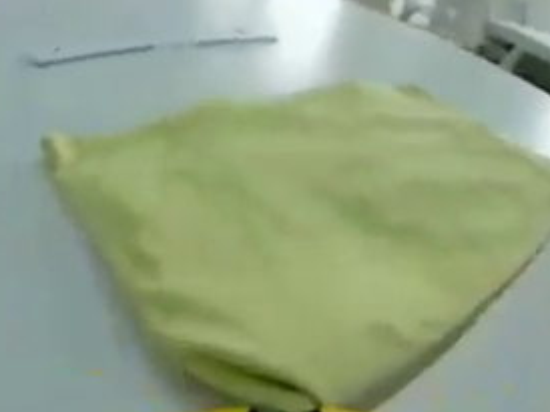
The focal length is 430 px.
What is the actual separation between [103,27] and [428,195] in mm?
422

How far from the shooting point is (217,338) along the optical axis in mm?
137

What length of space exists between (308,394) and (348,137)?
204mm

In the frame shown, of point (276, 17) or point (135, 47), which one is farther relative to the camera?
point (276, 17)

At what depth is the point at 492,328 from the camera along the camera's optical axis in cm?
17.2

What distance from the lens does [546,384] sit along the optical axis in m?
0.15

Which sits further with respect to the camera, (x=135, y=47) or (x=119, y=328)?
(x=135, y=47)

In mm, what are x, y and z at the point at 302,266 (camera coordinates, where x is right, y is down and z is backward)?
(12, 26, -186)

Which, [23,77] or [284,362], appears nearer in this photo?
[284,362]

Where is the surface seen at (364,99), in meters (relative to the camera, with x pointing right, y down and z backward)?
(0.077, -0.092, -0.355)

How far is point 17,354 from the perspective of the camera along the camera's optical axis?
0.13 metres

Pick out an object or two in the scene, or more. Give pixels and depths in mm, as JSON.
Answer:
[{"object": "yellow garment", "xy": [314, 208], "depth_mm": 222}, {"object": "thin white strip", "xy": [155, 49], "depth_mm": 408}]

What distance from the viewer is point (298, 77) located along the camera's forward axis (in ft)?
1.28

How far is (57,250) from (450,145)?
0.939ft

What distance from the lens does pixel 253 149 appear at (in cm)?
25.9

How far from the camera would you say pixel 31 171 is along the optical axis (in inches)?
8.34

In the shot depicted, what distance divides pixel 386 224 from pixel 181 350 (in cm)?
13.3

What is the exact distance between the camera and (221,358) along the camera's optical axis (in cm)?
12.9
